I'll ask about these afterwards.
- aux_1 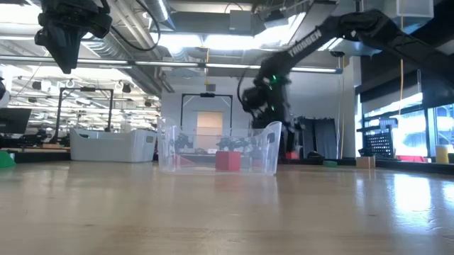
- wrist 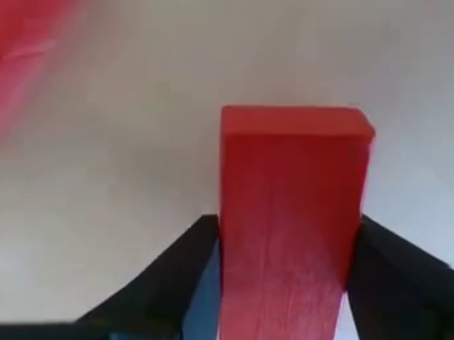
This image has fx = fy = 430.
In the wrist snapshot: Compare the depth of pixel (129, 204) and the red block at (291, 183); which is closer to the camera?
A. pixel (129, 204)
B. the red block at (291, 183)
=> B.
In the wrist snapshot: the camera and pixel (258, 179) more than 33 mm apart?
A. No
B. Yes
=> B.
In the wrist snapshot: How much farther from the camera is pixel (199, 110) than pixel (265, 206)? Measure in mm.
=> 22 mm
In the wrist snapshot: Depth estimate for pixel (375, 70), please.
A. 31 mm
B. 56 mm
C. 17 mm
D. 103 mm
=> D.
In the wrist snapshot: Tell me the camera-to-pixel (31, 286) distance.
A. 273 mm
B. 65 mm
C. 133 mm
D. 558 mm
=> C.
